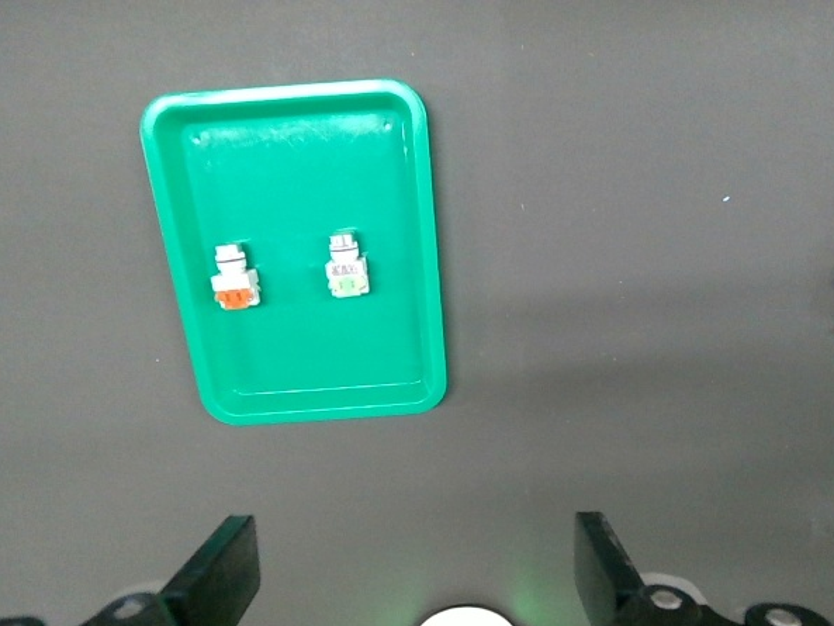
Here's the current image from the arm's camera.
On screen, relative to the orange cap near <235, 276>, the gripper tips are lower.
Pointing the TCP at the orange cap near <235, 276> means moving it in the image up.
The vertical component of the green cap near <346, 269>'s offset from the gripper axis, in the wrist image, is 10.2 cm up.
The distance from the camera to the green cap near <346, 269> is 54.1 cm.
